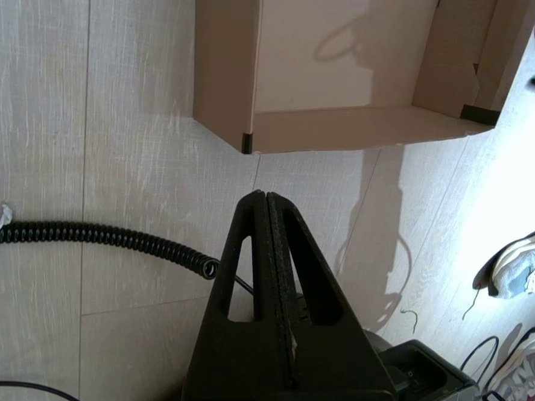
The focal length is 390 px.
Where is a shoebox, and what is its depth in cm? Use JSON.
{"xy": [329, 74], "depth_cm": 45.0}
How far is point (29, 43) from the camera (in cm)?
31.3
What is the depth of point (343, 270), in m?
0.629
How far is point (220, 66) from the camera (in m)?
0.324
